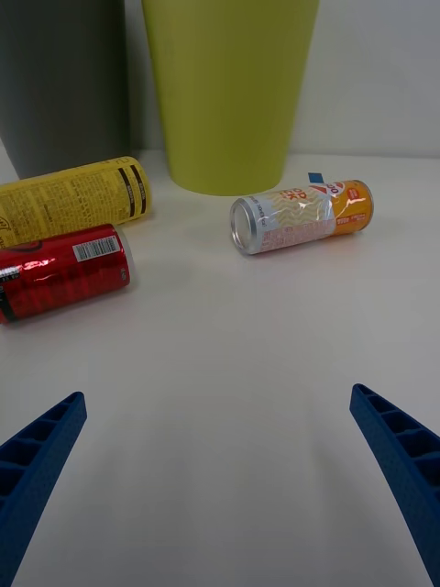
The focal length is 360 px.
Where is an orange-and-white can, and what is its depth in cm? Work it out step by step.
Location: (301, 215)
Edges: (232, 229), (373, 201)
Size in pixels = √((373 - 232)² + (229 - 201)²) = 144 px
Actual size ≈ 13.9 cm
Depth = focal length × actual size / size in pixels = 360 × 13.9 / 144 = 34.8 cm
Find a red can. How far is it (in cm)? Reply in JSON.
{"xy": [60, 272], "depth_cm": 25.4}
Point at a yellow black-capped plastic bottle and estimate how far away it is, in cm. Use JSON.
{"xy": [74, 199], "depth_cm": 32.8}
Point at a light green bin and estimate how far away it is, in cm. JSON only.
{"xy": [230, 93], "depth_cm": 36.6}
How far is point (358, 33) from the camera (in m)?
0.475
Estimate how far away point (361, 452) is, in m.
0.193
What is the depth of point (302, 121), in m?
0.549
